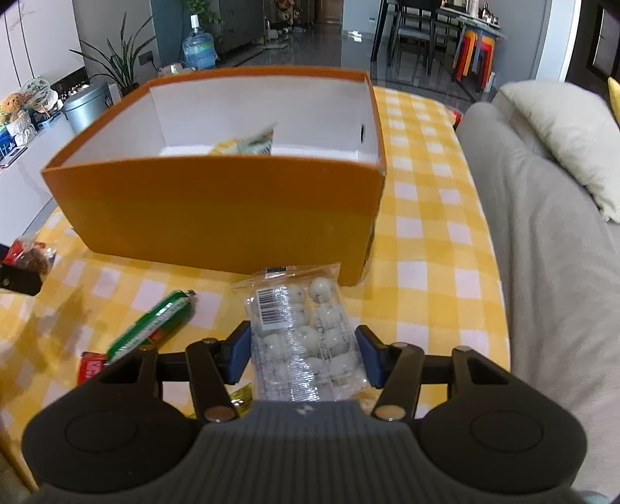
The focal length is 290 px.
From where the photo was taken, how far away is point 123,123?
275mm

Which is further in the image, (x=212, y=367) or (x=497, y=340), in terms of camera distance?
(x=497, y=340)

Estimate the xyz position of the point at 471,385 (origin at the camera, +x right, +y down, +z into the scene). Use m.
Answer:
(0.044, 0.033, 0.063)

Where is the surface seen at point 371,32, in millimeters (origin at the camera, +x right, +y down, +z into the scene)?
(987, -3444, 3289)

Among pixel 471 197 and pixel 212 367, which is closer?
pixel 212 367

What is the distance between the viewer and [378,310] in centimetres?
22.2

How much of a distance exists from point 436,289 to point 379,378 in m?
0.163

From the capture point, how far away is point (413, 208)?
0.974 feet

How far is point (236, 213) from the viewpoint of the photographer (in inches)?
7.37

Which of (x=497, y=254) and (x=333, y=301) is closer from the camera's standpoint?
(x=333, y=301)

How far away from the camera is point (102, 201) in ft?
0.632

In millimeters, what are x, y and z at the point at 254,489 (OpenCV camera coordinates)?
(-8, 36, 35)

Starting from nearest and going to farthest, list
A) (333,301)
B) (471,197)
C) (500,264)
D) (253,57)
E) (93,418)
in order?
1. (93,418)
2. (333,301)
3. (471,197)
4. (500,264)
5. (253,57)

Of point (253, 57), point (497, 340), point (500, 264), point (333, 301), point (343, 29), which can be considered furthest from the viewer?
point (343, 29)

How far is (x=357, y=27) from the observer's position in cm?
333.8

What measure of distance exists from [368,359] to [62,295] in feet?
0.993

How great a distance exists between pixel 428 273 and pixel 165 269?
239 mm

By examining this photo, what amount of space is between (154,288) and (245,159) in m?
0.153

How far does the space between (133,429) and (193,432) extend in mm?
13

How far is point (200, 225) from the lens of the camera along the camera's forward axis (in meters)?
0.201

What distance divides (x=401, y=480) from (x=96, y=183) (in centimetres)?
24.8

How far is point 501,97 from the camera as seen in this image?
60.1cm

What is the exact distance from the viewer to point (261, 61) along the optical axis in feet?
7.154
